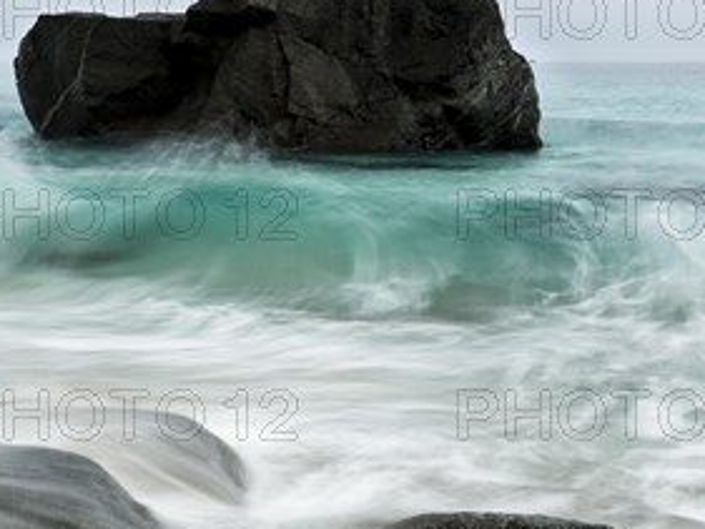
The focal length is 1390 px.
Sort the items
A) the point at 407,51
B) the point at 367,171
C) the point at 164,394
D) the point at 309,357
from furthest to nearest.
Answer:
the point at 407,51, the point at 367,171, the point at 309,357, the point at 164,394

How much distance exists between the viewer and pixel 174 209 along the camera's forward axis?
15456 millimetres

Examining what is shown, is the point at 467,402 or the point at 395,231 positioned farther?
the point at 395,231

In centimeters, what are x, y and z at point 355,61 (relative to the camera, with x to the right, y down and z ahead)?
(3, -353, 2440)

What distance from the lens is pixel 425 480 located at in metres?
6.77

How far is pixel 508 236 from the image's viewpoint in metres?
14.1

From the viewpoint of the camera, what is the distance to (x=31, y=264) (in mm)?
13151

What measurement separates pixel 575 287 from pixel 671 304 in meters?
0.91

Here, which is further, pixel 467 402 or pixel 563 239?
pixel 563 239

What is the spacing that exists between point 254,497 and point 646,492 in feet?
6.43

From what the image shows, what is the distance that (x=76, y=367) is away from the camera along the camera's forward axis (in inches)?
352

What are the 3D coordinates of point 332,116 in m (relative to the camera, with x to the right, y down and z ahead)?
(-0.35, -2.56, 24.20)

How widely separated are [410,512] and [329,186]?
1154 centimetres

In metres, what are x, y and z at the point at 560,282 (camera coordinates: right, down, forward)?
(1.85, 0.16, 12.74)

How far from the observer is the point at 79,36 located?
26.0 m

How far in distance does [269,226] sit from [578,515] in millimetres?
8445

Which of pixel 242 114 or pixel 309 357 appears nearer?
pixel 309 357

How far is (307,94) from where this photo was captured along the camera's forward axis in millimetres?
24209

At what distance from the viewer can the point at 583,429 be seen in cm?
793

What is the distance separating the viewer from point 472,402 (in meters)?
8.50

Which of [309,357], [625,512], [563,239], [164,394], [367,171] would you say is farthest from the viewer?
[367,171]

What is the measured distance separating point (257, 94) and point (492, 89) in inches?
171

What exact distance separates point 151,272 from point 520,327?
12.1 feet
